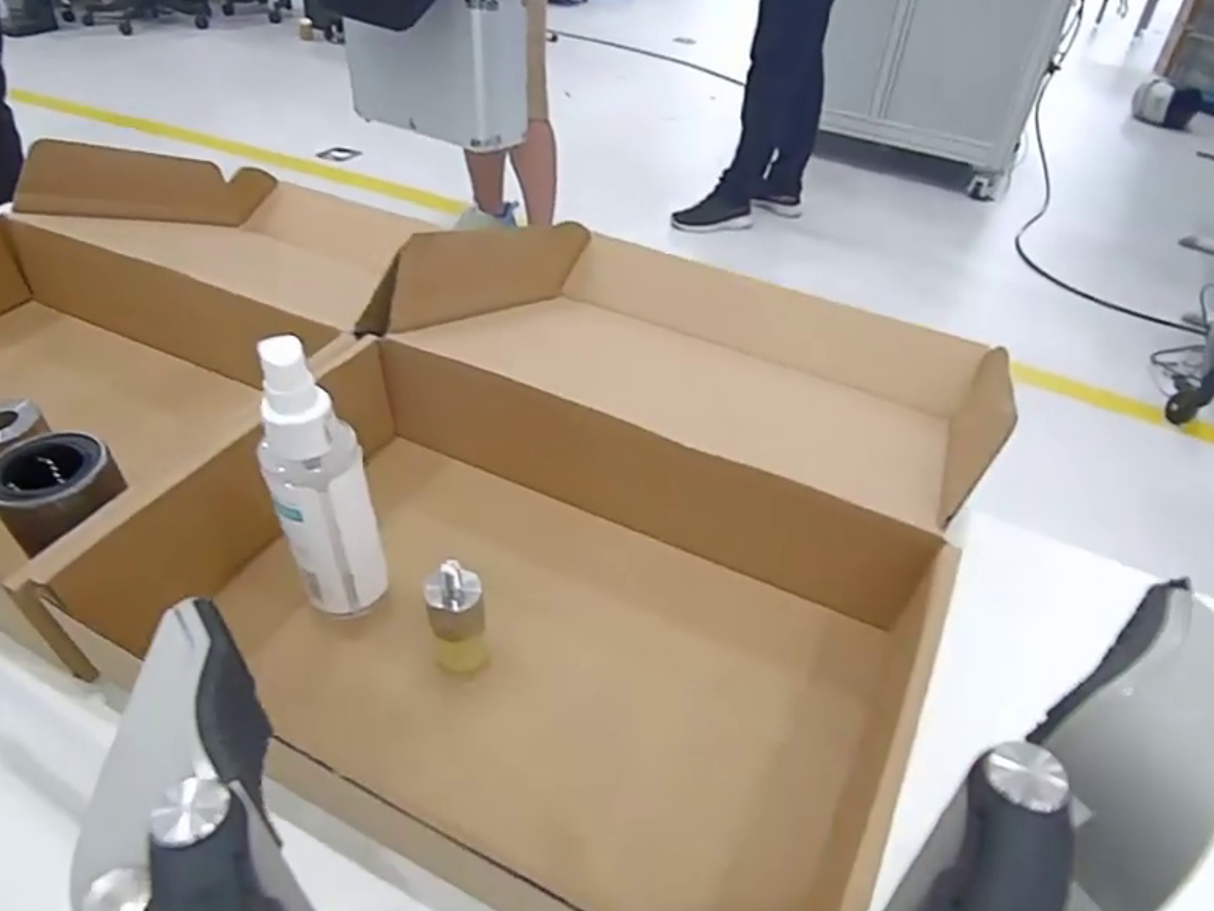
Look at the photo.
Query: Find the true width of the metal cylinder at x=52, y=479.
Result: 2.0 inches.
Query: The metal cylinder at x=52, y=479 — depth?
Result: 13.3 inches.
